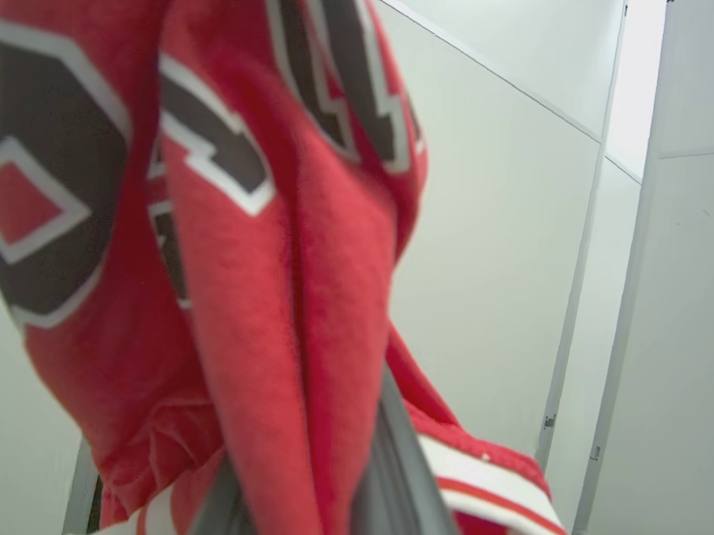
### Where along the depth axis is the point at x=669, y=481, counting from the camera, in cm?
81.9

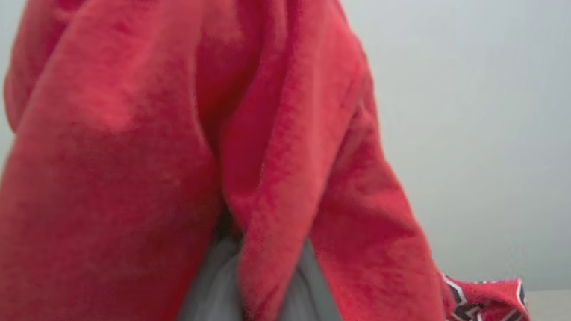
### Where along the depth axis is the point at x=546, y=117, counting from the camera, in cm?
84.2

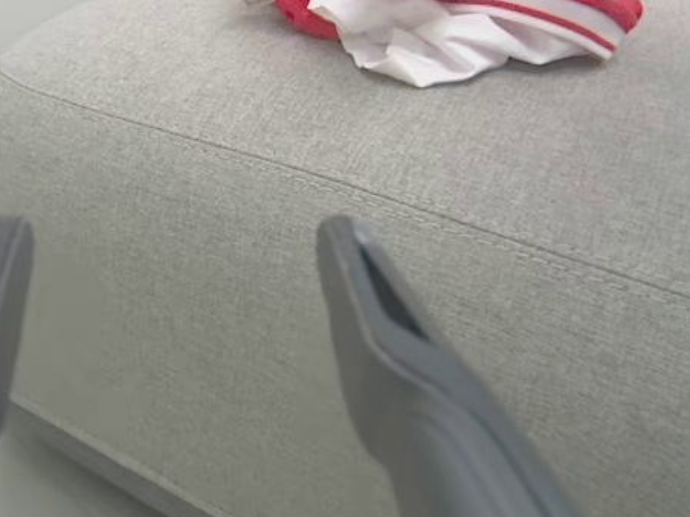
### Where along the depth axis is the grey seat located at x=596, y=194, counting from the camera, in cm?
31.5

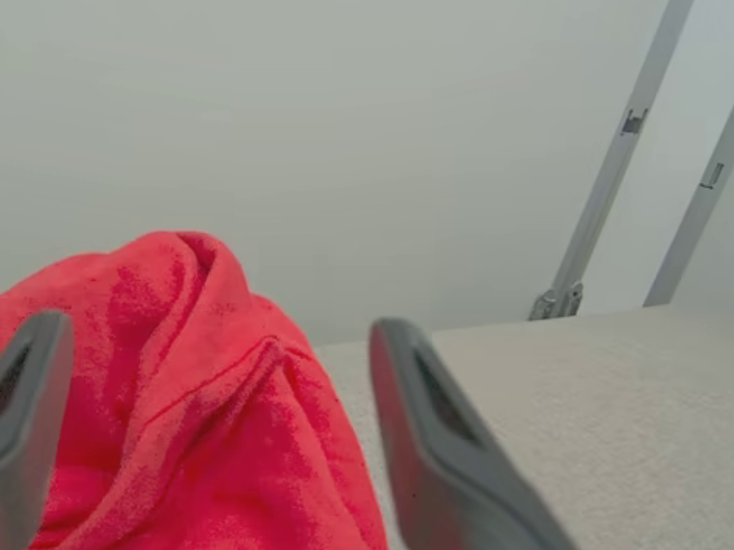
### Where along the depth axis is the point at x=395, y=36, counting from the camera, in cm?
80.7

